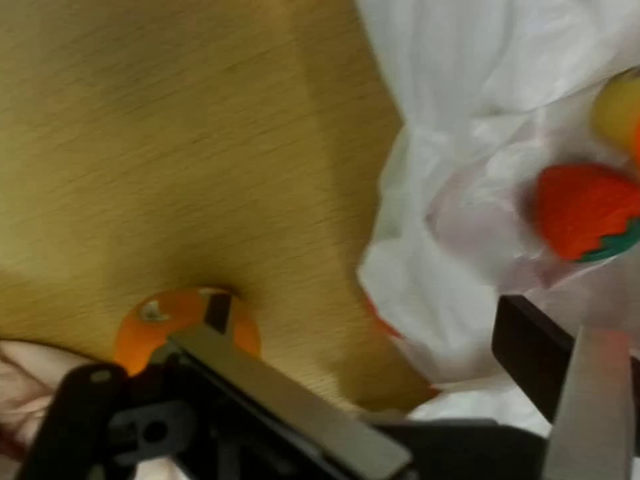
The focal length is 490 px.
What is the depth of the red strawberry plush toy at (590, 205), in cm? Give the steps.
Actual size ≈ 4.8 cm
Endpoints: (568, 261), (607, 166)
Apparent size = sqrt((607 - 568)^2 + (261 - 166)^2) = 103 px
Distance from the camera = focal length * actual size / apparent size = 490 * 4.8 / 103 = 22.8 cm
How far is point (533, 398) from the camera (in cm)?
13.9
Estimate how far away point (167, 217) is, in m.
0.277
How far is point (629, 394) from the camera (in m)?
0.096
